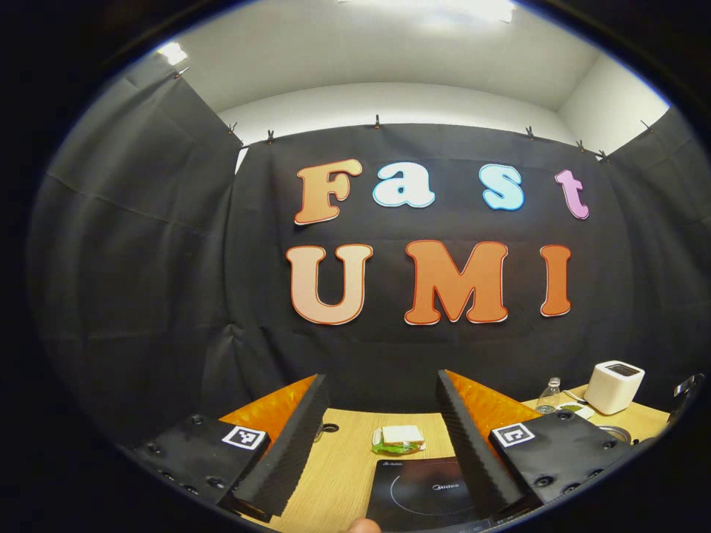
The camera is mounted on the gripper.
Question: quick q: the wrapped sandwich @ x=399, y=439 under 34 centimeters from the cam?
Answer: No

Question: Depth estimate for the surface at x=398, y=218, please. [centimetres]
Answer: Around 79.4 centimeters

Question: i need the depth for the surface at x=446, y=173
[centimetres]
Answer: Around 78.7 centimeters

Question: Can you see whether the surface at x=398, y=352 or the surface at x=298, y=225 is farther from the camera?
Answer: The surface at x=298, y=225

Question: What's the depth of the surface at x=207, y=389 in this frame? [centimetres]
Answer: Around 67.1 centimeters

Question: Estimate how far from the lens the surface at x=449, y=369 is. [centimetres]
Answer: Around 66.5 centimeters

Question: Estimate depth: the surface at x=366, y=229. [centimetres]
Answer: Around 80.9 centimeters

